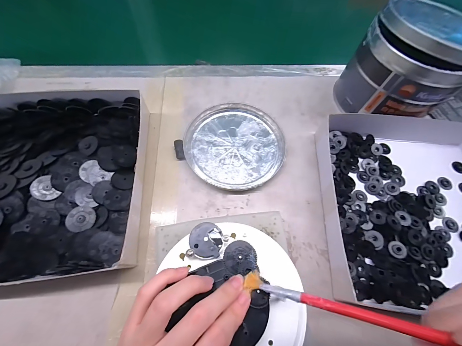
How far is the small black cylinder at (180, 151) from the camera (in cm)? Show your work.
Edge pixels: (177, 139), (180, 160)
Real size: about 2.7 cm
Apparent size = sqrt((180 - 177)^2 + (160 - 139)^2) = 21 px
Focal length: about 210 px
Depth = focal length * real size / apparent size = 210 * 2.7 / 21 = 27.0 cm
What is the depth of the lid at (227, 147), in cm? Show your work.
Edge pixels: (182, 146), (285, 146)
Real size: about 13.5 cm
Apparent size = 285 - 182 = 103 px
Depth = focal length * real size / apparent size = 210 * 13.5 / 103 = 27.5 cm
